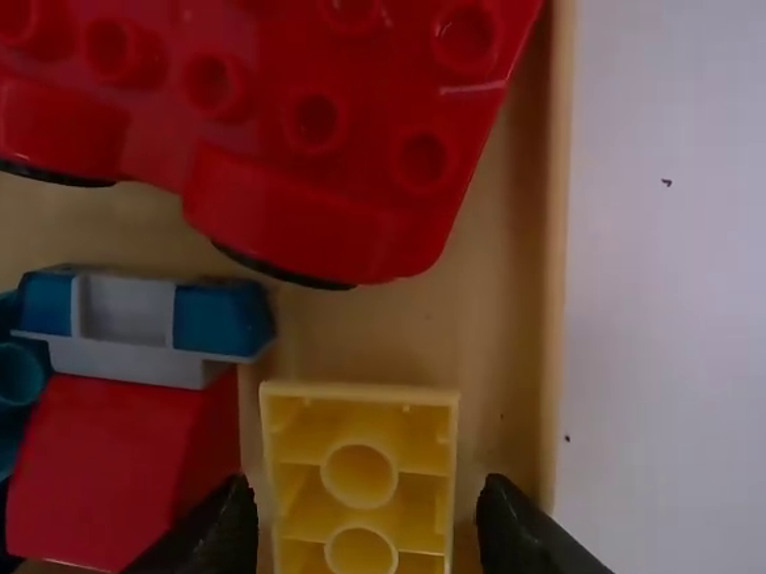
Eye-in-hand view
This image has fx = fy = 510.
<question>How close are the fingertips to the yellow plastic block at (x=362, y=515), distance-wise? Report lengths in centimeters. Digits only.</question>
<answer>0.6</answer>
